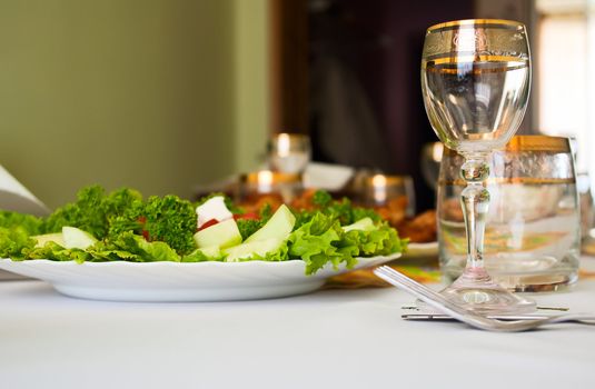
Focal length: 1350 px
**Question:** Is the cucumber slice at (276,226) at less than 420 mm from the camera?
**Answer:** No.

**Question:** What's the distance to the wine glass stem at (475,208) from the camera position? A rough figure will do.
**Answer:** The wine glass stem at (475,208) is at a depth of 749 mm.

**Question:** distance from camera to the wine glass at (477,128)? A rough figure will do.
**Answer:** The distance between the lens and the wine glass at (477,128) is 738 mm.

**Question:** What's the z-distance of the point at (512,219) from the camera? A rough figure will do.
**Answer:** The z-distance from the camera to the point at (512,219) is 860 mm.

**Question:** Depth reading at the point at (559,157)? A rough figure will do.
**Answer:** The camera is separated from the point at (559,157) by 859 mm.

